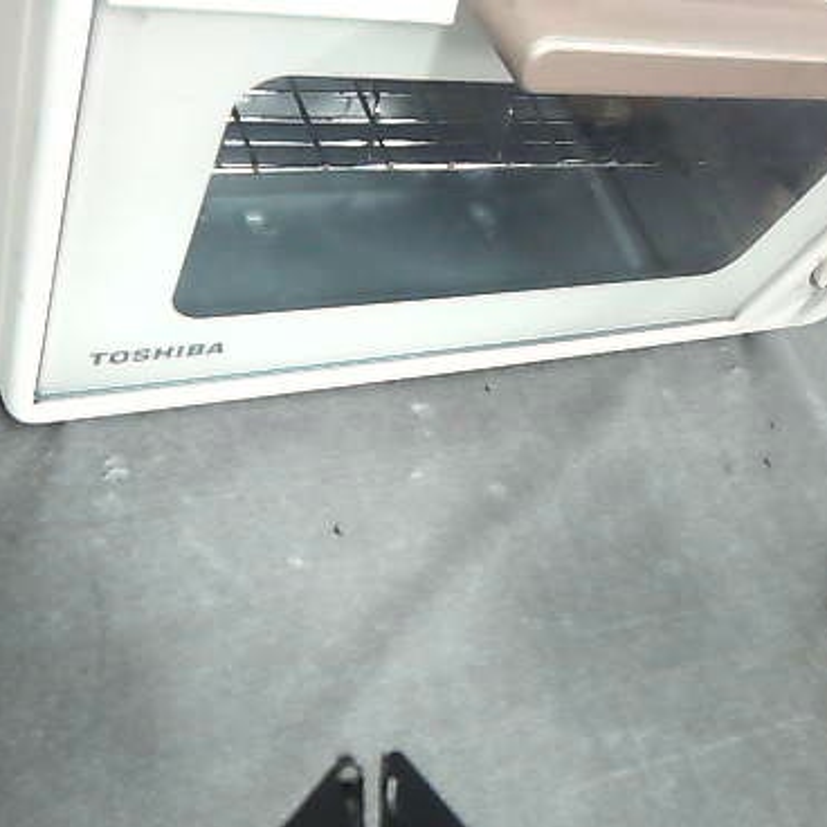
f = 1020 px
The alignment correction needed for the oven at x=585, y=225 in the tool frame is 9.4cm right and 4.4cm up.
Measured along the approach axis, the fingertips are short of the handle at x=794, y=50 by 14.1cm.
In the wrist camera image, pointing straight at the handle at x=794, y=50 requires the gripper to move up.
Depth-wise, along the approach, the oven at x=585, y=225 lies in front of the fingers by 36.2cm.
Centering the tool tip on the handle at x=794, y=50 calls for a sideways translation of 9.5cm right.
